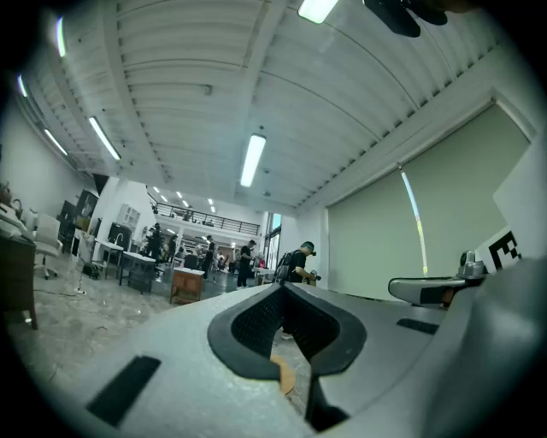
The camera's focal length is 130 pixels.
Question: What's the camera depth reading for the spot at 324,275?
Answer: roughly 2.4m

Question: In this picture, how far from the camera is the spot at 391,169?
Answer: roughly 1.6m

Question: depth from camera for the spot at 186,153
Answer: roughly 2.1m

Question: Along the viewing direction, how far away is the spot at 350,216?
Answer: roughly 2.3m

